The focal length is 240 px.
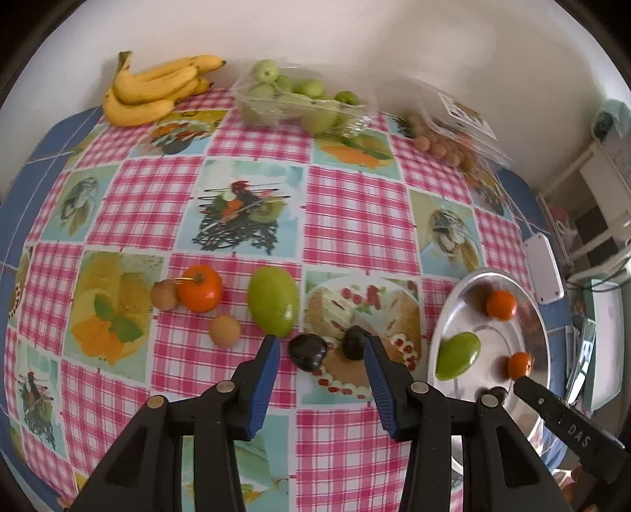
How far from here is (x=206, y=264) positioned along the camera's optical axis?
0.196 meters

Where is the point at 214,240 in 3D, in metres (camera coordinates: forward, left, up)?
(0.205, 0.096, 0.034)

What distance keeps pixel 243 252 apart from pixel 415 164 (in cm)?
26.3

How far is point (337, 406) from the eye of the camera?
0.579 ft

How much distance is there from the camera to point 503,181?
37.6 centimetres

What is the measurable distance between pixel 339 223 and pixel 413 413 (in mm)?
199

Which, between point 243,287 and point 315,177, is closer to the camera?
point 243,287

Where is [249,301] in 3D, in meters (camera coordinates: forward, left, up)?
(0.169, 0.051, -0.018)

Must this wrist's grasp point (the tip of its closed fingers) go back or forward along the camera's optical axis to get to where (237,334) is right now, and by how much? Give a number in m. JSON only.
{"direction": "forward", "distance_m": 0.037}

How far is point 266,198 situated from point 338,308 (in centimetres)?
12.9

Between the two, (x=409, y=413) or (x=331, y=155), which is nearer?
(x=409, y=413)

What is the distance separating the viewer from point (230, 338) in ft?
0.539

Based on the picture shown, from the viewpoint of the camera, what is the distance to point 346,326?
7.99 inches

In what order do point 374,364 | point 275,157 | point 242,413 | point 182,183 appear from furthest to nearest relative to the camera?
point 275,157 → point 182,183 → point 374,364 → point 242,413

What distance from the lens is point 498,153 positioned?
261 mm

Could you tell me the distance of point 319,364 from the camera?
0.565 feet

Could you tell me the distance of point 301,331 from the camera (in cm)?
19.4

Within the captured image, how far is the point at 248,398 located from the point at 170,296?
0.135 m

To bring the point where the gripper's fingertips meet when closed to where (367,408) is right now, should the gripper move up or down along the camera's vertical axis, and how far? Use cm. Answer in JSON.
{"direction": "down", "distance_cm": 7.6}

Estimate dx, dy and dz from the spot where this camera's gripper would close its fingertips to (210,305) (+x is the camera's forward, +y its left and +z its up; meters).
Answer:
(0.037, 0.081, 0.013)

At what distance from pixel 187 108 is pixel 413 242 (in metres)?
0.384

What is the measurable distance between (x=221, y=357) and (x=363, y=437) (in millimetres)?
136

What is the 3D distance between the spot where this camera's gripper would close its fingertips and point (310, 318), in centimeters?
6.9

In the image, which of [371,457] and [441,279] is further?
[441,279]

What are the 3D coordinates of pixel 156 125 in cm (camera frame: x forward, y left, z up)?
(24.6, 24.2, 22.5)

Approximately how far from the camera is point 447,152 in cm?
32.2

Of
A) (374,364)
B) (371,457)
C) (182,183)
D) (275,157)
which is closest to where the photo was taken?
(374,364)
